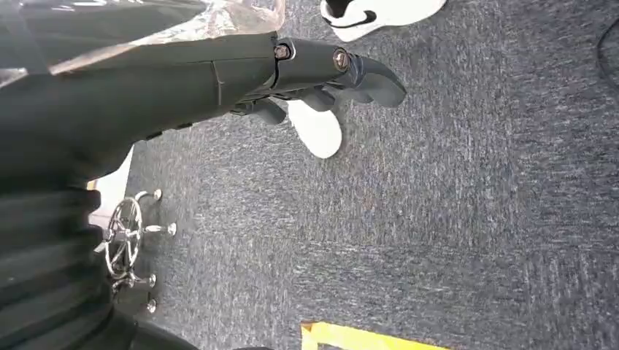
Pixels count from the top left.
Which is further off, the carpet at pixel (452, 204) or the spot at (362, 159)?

spot at (362, 159)

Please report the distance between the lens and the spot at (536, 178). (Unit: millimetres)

501

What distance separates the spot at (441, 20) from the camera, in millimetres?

662

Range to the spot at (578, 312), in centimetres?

43.9

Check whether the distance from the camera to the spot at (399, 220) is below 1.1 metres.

yes

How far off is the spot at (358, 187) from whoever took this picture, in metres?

0.705

